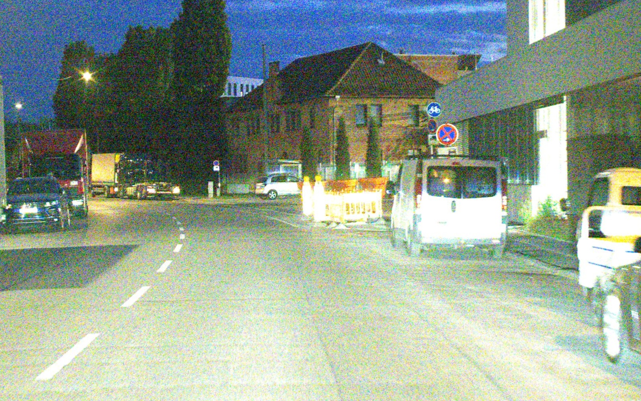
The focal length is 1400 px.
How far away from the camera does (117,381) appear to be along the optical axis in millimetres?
10742

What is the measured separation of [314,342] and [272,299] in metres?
4.88

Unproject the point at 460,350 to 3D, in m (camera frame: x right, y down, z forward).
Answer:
(1.27, 1.36, 12.83)

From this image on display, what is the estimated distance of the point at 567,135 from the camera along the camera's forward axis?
120ft

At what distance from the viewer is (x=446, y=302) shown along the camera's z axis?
18.1 m

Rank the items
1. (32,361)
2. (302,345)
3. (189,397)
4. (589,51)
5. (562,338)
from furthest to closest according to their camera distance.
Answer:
1. (589,51)
2. (562,338)
3. (302,345)
4. (32,361)
5. (189,397)

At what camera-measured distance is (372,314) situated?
16.2m

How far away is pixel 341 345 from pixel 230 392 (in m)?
3.10

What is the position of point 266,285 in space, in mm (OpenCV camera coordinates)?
(-796, 1242, 20685)

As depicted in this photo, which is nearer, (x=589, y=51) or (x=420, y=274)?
(x=420, y=274)

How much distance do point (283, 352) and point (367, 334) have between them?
1768 millimetres

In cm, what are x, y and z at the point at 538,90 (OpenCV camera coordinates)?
(623, -312, 4022)

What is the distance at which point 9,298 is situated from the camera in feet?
62.2

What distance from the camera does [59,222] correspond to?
141ft

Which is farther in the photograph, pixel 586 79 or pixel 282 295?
pixel 586 79

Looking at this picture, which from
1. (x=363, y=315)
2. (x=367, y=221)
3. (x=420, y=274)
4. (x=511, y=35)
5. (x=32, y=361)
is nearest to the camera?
(x=32, y=361)

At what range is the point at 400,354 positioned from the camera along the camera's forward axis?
1254 cm

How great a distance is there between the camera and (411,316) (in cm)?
1616

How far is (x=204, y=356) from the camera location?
12211 mm

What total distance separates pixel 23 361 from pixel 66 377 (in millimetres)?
1257

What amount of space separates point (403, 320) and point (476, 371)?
13.5 feet

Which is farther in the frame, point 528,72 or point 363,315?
point 528,72

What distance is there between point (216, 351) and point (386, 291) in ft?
23.6
